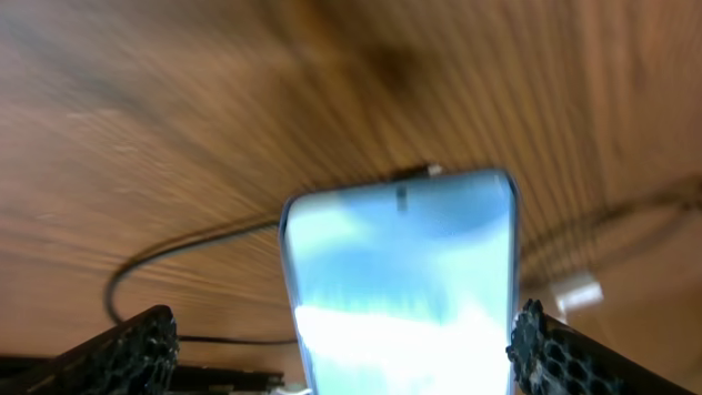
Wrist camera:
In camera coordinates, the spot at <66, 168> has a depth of 5.9 in.
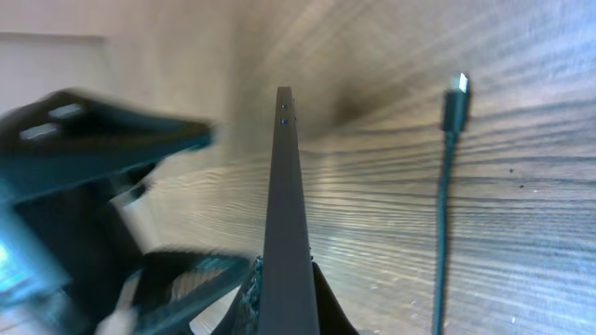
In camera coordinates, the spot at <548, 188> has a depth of 5.2 in.
